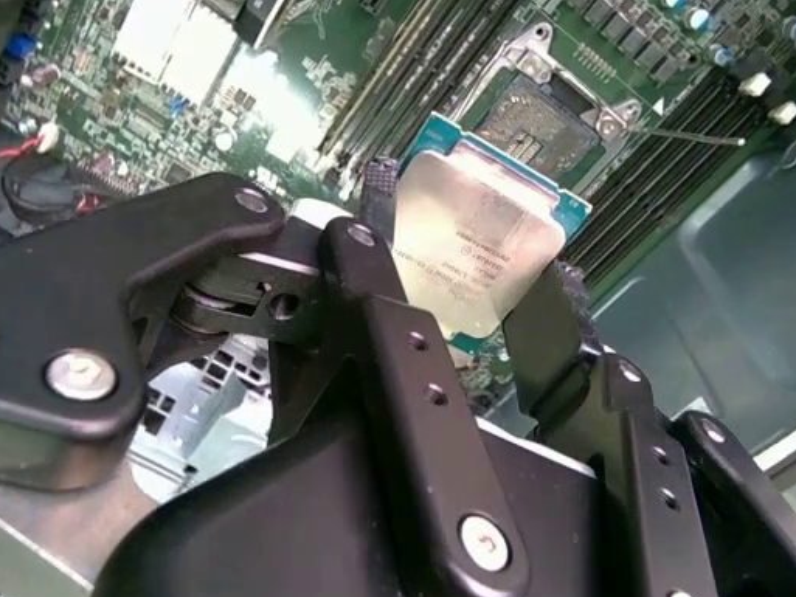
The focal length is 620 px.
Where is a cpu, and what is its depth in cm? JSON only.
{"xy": [478, 241], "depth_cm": 14.6}
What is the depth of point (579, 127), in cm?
29.0
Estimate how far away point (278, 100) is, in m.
0.291
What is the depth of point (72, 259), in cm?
7.4
